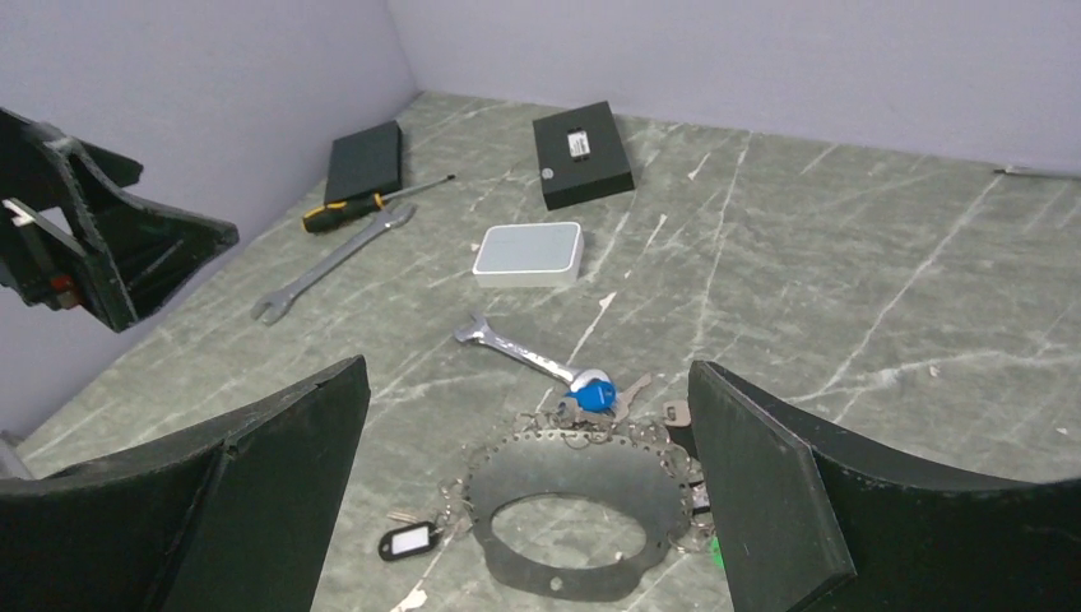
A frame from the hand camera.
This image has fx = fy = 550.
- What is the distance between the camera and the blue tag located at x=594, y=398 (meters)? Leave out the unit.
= 0.445
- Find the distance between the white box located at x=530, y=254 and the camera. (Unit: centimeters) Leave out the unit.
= 55.7
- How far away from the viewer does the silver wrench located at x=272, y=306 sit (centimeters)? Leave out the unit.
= 63.1
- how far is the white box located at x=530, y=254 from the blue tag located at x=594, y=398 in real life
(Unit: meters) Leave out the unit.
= 0.177
